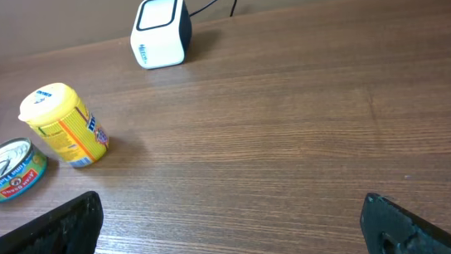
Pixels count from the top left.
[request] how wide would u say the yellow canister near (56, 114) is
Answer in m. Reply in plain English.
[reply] A gripper closing on the yellow canister near (56, 114) needs an opening of about 0.058 meters.
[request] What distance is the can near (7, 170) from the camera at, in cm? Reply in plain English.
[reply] The range from the camera to the can near (7, 170) is 30.4 centimeters.
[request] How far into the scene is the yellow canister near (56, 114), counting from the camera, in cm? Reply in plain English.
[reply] Relative to the camera, the yellow canister near (56, 114) sits at a depth of 27.6 centimeters.
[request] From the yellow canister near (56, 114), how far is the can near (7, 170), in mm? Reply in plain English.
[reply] A straight line from the yellow canister near (56, 114) to the can near (7, 170) would be 103 millimeters long.
